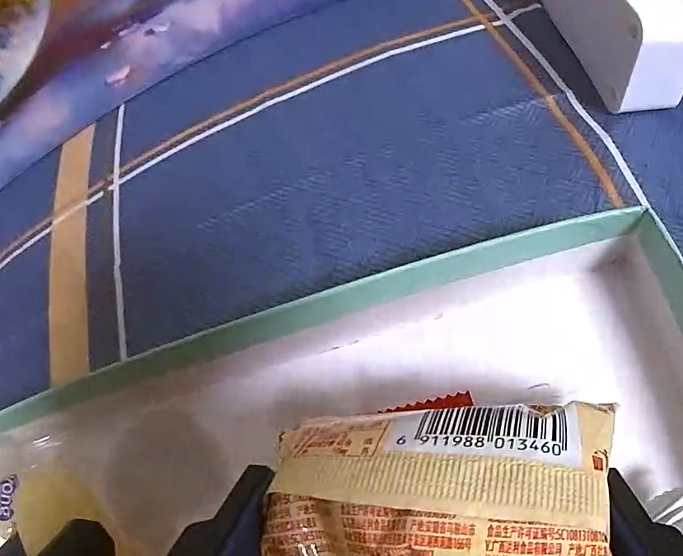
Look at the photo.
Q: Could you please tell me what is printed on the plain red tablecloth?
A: The tablecloth is actually blue, with white and orange-tan stripes crossing it.
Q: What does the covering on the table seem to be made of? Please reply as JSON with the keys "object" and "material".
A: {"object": "table covering", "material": "woven fabric"}
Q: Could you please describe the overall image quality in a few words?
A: Fairly bright, slightly soft and grainy
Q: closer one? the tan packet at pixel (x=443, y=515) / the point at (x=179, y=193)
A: The tan packet at pixel (x=443, y=515)
